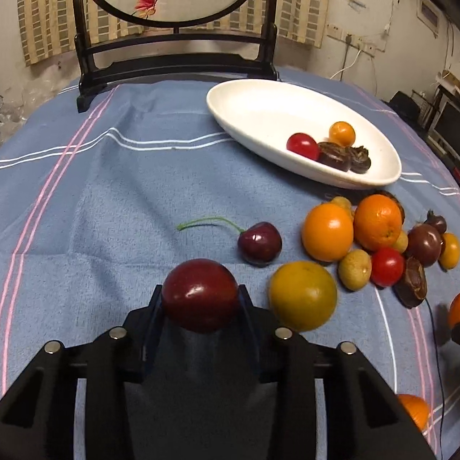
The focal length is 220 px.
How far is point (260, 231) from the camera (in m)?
0.126
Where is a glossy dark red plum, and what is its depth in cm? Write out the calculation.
Location: (200, 295)
Edges: (162, 296), (238, 296)
Apparent size = 238 - 162 = 76 px
Physical size ≈ 3.5 cm
Depth = focal length · physical size / apparent size = 220 · 3.5 / 76 = 10.1 cm
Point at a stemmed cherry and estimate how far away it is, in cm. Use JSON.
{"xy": [259, 243], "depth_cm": 12.3}
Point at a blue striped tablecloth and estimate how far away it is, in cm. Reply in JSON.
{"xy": [94, 202], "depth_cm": 15.0}
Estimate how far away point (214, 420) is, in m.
0.084
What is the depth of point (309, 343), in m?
0.070
